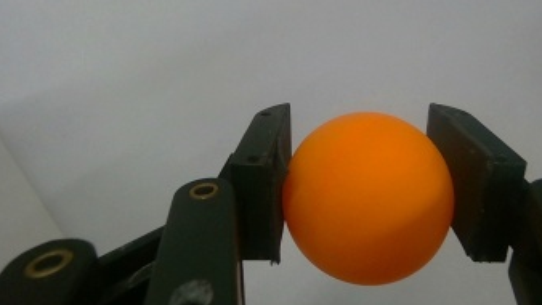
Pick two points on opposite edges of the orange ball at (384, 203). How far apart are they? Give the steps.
True span ≈ 4.2 cm
Edges: (289, 172), (450, 226)
Apparent span = sqrt((450 - 289)^2 + (226 - 172)^2) = 170 px
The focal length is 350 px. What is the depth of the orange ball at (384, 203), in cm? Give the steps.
Depth = focal length * true span / apparent span = 350 * 4.2 / 170 = 8.6 cm
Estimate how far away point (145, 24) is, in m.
0.25
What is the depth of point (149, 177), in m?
0.20
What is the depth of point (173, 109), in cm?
22.2
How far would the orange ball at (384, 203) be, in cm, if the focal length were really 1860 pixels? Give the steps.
Depth = focal length * true span / apparent span = 1860 * 4.2 / 170 = 46.0 cm
